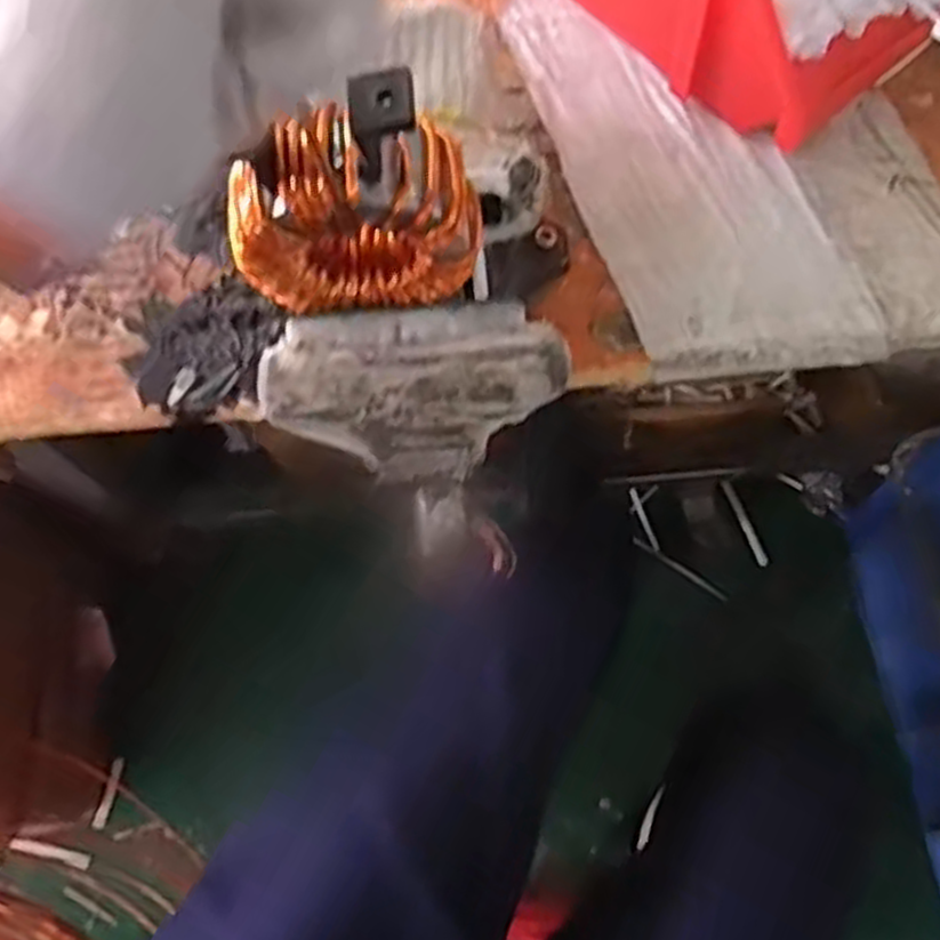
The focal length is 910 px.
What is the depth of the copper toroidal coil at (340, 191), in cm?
27.8
